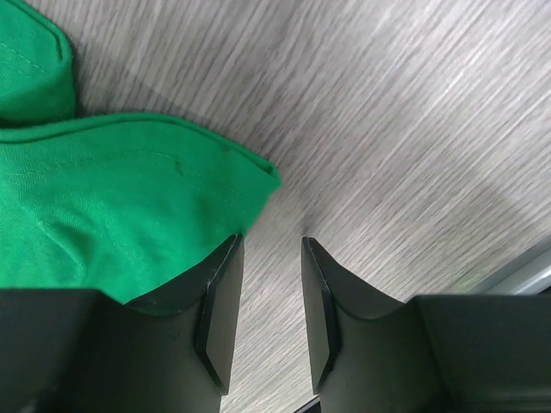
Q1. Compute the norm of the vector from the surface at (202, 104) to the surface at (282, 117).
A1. 0.030 m

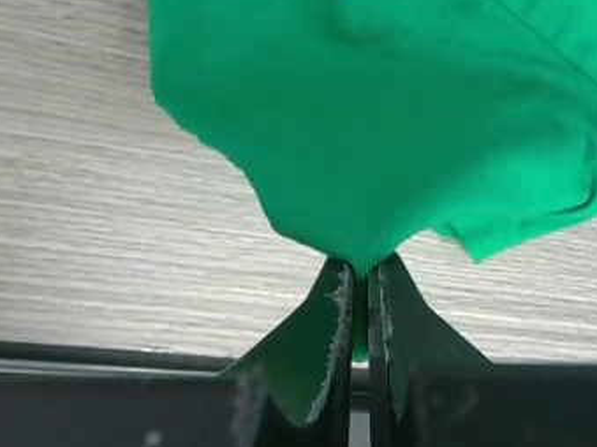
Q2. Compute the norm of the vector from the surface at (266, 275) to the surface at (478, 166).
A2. 0.085 m

